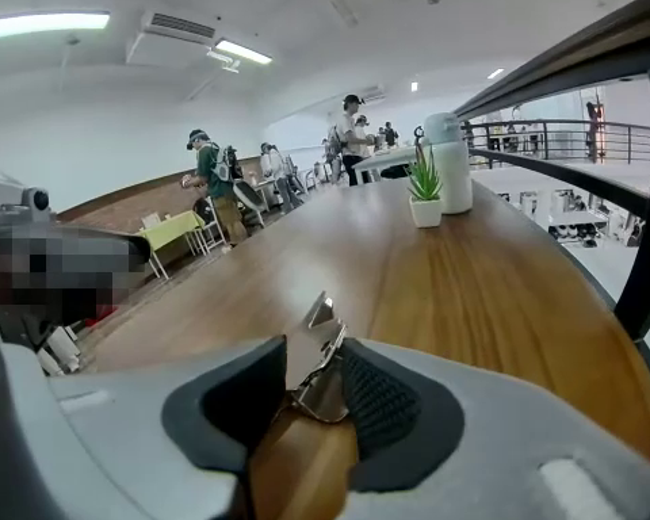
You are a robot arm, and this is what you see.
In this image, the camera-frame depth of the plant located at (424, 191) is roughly 0.31 m.
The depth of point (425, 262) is 0.24 m.
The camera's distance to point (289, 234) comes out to 0.47 m.
